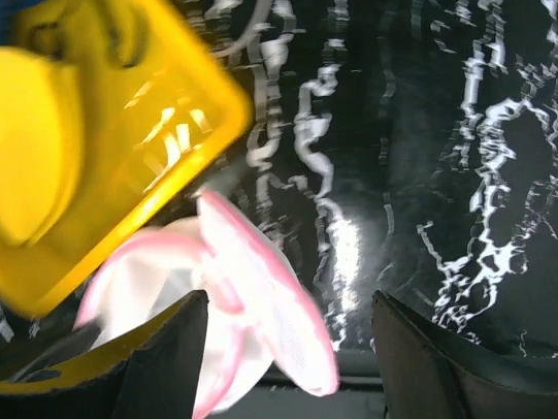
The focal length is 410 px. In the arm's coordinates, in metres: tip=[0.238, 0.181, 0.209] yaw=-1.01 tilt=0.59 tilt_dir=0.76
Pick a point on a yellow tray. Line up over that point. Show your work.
Yellow tray: at (162, 109)
Going straight down, the gripper lands at: (320, 205)
Gap right in the image ≈ -0.124 m
Gap up in the image ≈ 0.075 m
Image right, in the arm's axes = (cos(yaw), sin(yaw)) = (cos(-1.01), sin(-1.01)) = (0.532, -0.847)
Image up, in the arm's axes = (-sin(yaw), cos(yaw)) = (0.847, 0.532)
Move = gap right × image right + gap up × image up = -0.124 × (0.532, -0.847) + 0.075 × (0.847, 0.532) = (-0.002, 0.145) m
New position = tip + move = (0.238, 0.181) + (-0.002, 0.145) = (0.236, 0.326) m
Distance to move = √((-0.002)² + 0.145²) = 0.145 m
Lined up to begin with (within 0.02 m)? 0.145 ≥ 0.02, so no
